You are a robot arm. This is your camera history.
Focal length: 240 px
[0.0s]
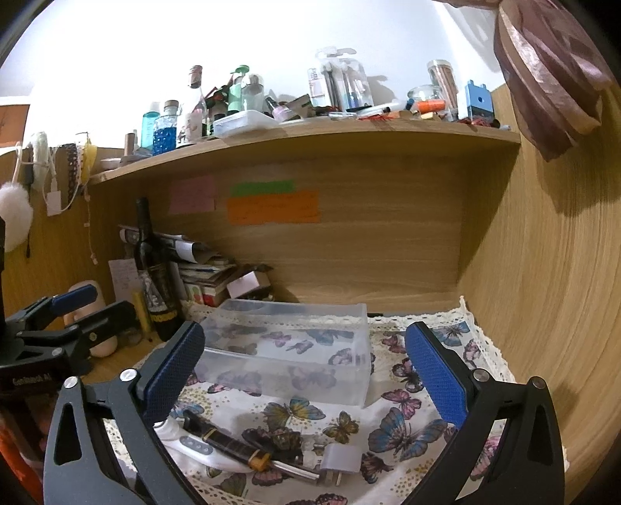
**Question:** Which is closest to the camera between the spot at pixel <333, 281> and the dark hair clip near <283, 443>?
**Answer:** the dark hair clip near <283, 443>

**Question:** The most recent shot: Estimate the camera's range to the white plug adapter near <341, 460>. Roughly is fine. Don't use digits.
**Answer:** one hundred sixty-six millimetres

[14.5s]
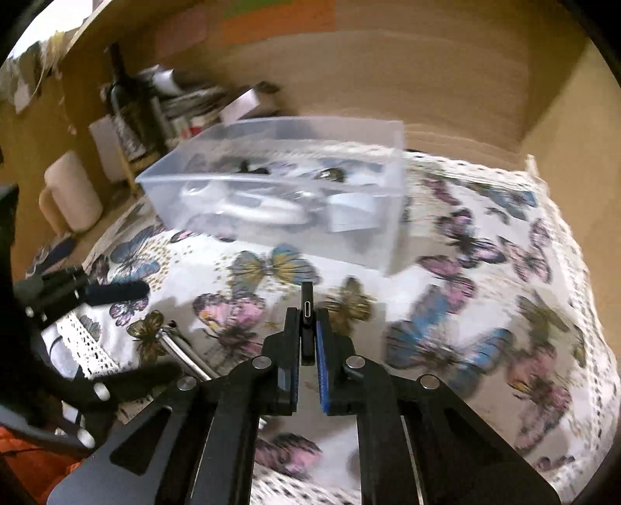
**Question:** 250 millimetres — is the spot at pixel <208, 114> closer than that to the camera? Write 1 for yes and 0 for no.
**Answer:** 0

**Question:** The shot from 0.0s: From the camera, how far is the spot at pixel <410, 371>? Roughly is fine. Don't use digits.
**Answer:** three hundred ten millimetres

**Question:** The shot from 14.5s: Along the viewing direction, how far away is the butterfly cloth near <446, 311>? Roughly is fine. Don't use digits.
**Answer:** one hundred forty-nine millimetres

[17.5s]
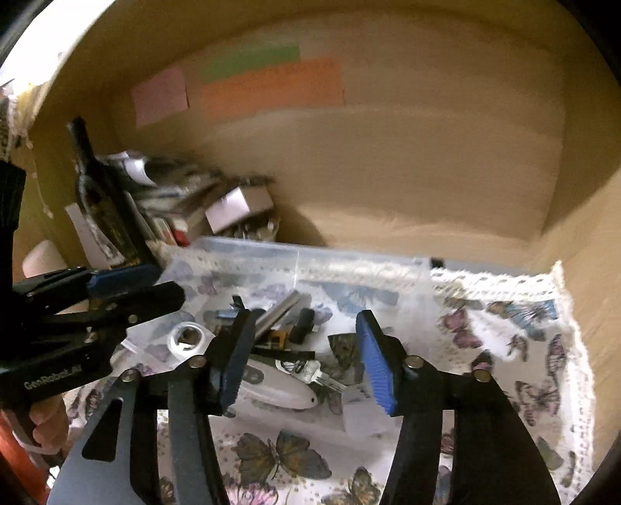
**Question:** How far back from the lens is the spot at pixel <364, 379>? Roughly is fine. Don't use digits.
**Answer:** one hundred eighty-nine millimetres

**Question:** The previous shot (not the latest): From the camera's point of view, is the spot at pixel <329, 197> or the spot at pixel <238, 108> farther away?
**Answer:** the spot at pixel <238, 108>

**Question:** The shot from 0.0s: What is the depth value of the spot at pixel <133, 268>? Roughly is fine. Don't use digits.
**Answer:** four hundred forty-one millimetres

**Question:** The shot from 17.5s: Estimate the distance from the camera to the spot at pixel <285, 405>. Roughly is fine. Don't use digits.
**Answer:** one hundred sixty-eight millimetres

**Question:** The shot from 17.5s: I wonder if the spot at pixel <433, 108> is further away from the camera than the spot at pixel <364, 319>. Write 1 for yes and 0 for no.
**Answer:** 1

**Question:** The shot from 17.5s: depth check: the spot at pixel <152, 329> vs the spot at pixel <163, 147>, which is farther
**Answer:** the spot at pixel <163, 147>

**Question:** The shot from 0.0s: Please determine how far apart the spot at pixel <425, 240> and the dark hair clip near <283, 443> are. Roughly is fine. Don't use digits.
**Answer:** four hundred forty-seven millimetres

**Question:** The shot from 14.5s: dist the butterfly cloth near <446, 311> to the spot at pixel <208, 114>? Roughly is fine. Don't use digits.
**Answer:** four hundred ten millimetres

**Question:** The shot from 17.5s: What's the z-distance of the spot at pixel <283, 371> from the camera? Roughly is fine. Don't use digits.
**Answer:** one hundred ninety-two millimetres

